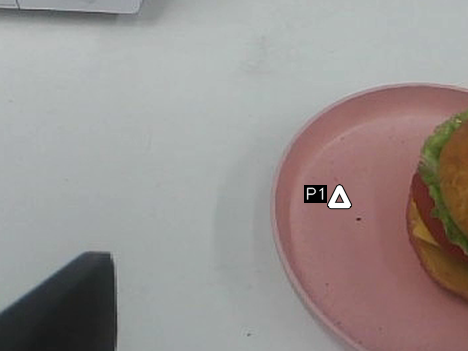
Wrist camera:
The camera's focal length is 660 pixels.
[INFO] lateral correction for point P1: Right.
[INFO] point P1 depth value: 423 mm.
